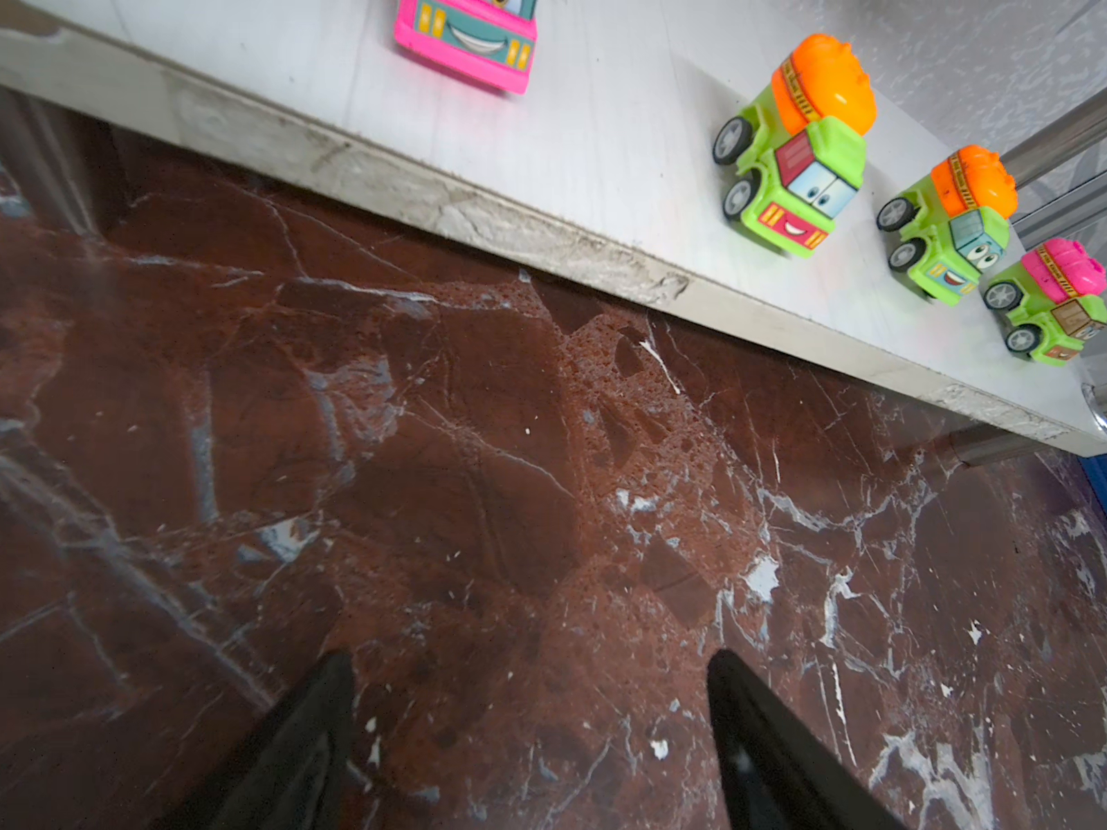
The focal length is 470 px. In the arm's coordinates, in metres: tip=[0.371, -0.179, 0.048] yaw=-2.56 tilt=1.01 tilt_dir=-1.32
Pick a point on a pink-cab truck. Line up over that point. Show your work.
Pink-cab truck: pixel (476, 36)
Spot straight below the gripper: (464, 677)
Gap right in the picture ≈ -0.035 m, after correcting for the viewing angle (in raw pixels, the point is right of the landing spot)
Gap up in the picture ≈ 0.113 m
Picture right, in the arm's axes = (cos(yaw), sin(yaw)) = (cos(-2.56), sin(-2.56)) = (-0.836, -0.549)
Picture up, in the arm's axes = (-sin(yaw), cos(yaw)) = (0.549, -0.836)
Move = gap right × picture right + gap up × picture up = -0.035 × (-0.836, -0.549) + 0.113 × (0.549, -0.836) = (0.091, -0.075) m
Target = tip + move = (0.371, -0.179) + (0.091, -0.075) = (0.462, -0.254) m
Length of the move = √(0.091² + (-0.075)²) = 0.118 m
Lined up already (within 0.02 m)? 0.118 ≥ 0.02, so no
